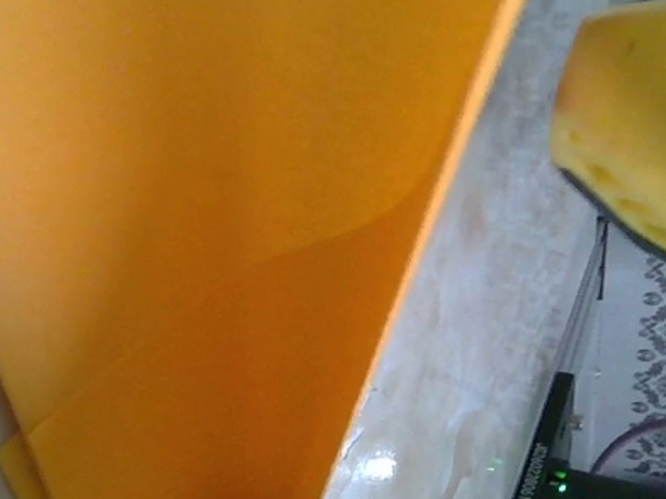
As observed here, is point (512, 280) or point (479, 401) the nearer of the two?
point (479, 401)

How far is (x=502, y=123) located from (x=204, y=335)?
17.6 centimetres

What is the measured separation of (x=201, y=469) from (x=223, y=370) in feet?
0.042

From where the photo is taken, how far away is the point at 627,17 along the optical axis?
4.60 inches

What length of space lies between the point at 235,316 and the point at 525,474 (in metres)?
0.296

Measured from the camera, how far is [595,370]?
0.630m

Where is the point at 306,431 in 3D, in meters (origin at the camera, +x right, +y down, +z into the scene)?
(-0.003, 0.024, 0.085)

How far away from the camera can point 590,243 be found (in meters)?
0.497

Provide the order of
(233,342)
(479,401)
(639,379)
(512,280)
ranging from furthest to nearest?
(639,379)
(512,280)
(479,401)
(233,342)

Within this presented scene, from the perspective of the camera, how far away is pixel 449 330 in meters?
0.195

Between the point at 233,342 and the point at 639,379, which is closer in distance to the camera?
the point at 233,342

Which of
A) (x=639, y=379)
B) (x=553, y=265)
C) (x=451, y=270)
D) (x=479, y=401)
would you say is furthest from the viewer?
(x=639, y=379)

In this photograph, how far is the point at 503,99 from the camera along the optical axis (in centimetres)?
23.0

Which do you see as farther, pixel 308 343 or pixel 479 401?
pixel 479 401

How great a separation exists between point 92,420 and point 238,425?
19 millimetres

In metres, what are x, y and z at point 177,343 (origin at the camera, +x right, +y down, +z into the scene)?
(-0.018, 0.011, 0.076)

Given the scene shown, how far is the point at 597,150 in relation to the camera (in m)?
0.123

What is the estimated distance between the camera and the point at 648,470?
663mm

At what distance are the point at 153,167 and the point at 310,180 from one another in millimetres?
18

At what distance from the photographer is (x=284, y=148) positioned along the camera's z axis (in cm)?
7.6

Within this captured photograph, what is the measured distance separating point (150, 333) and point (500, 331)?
0.668 ft

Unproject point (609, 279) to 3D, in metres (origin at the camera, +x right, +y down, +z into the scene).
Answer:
(0.246, 0.027, 0.613)

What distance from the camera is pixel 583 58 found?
11.6 cm
